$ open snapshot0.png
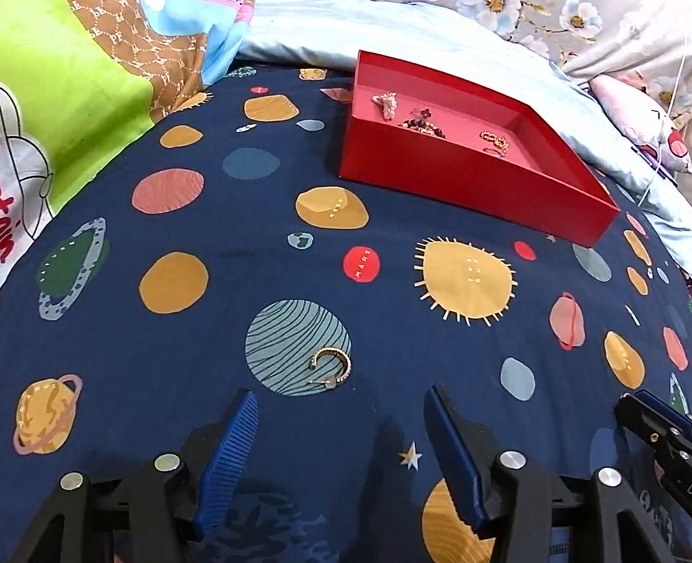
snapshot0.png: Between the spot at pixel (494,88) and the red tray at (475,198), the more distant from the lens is the spot at pixel (494,88).
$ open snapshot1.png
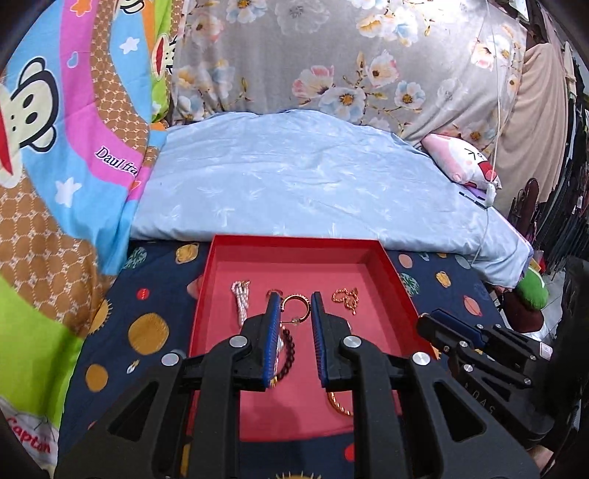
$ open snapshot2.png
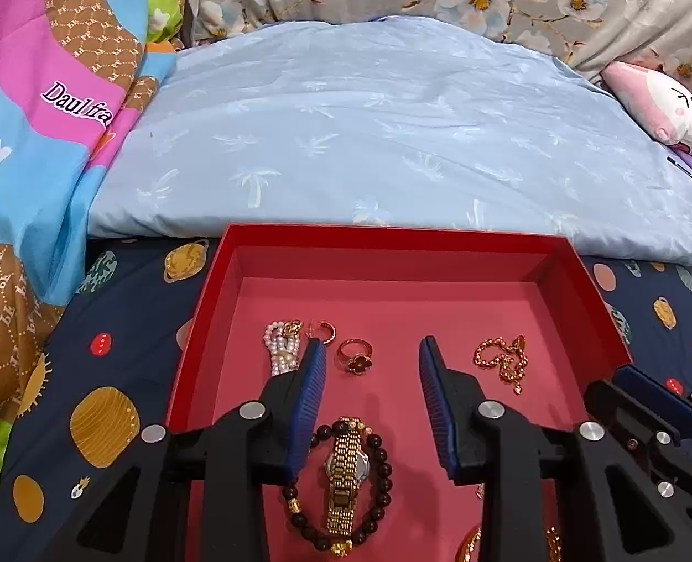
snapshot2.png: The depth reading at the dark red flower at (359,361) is 19.7 centimetres.
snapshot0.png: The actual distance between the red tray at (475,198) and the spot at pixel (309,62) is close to 31.0 centimetres.
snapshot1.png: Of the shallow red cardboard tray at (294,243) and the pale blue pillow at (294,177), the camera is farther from the pale blue pillow.
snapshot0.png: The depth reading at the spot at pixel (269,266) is 17.7 centimetres.
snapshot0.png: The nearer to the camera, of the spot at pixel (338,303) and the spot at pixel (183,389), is the spot at pixel (183,389).
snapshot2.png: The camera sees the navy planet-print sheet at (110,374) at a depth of 18.1 centimetres.
